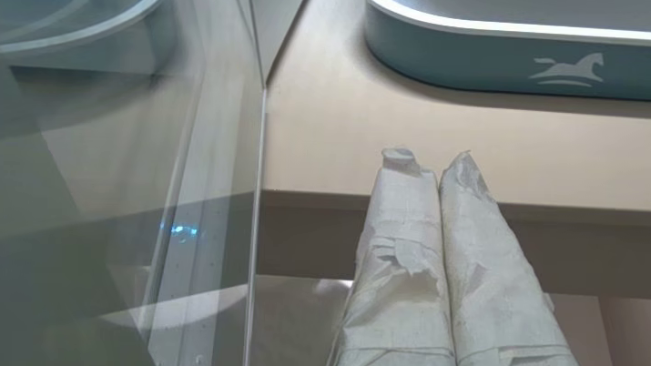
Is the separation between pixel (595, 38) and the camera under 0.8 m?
yep
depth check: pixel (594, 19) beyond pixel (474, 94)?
yep
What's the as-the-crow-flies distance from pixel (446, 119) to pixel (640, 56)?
Straight line: 0.156 m.
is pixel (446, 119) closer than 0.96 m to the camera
yep
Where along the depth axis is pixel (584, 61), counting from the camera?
Depth: 0.449 m.
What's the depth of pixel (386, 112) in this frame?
I'd estimate 0.468 m.
